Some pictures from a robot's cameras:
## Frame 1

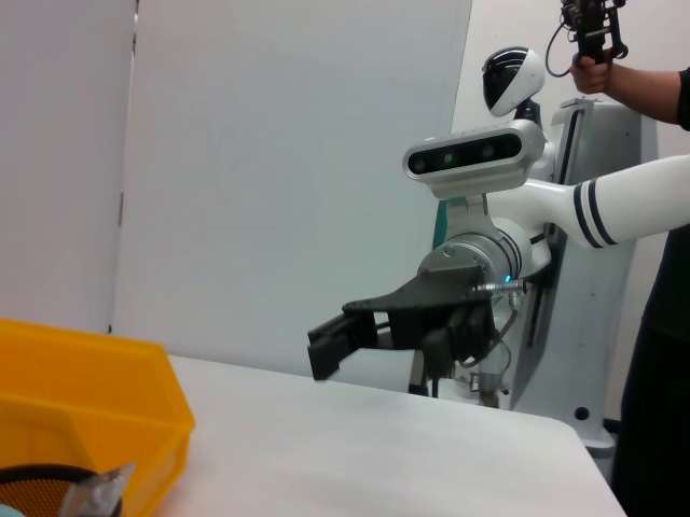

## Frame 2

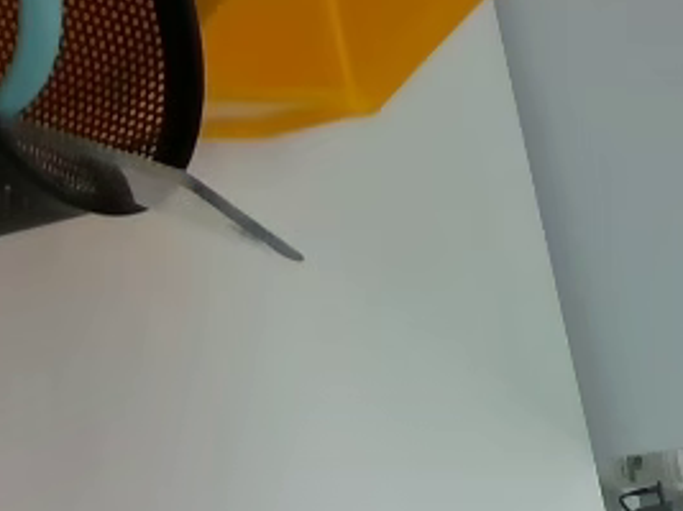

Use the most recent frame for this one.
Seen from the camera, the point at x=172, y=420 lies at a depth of 465 millimeters.
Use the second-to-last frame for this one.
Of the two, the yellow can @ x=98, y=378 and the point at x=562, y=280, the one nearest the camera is the yellow can @ x=98, y=378.
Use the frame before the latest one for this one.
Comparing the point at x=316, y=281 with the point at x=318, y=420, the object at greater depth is the point at x=316, y=281.
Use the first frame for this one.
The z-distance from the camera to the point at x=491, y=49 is 2446 millimeters.
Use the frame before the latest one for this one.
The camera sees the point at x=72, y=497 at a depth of 284 millimeters.
